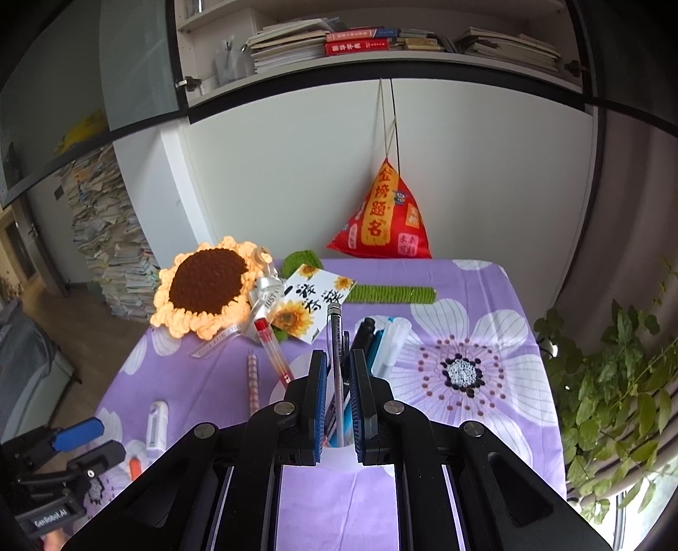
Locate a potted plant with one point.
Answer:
[615, 403]

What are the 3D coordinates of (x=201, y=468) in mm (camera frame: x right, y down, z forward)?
(-36, 47, 50)

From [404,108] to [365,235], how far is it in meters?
0.282

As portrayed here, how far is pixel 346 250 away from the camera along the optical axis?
0.513m

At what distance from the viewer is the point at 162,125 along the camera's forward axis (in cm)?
44.2

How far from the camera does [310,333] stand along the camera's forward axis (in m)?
0.293

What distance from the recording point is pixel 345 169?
529 millimetres

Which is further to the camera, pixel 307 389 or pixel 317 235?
pixel 317 235

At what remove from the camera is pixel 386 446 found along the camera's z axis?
0.068 metres

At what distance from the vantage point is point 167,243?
0.669 m

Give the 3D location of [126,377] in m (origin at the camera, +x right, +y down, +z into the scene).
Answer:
(-0.318, 0.132, 0.285)

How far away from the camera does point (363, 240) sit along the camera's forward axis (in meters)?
0.480

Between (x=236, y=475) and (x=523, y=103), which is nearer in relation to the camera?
(x=236, y=475)

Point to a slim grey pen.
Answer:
(336,339)

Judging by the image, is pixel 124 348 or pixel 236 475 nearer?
pixel 236 475

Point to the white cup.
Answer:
(339, 456)

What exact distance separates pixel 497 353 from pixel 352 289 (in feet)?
0.655

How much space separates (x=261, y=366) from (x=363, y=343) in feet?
0.588

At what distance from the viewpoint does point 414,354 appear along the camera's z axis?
275 millimetres

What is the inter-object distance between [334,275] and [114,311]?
1.702 meters
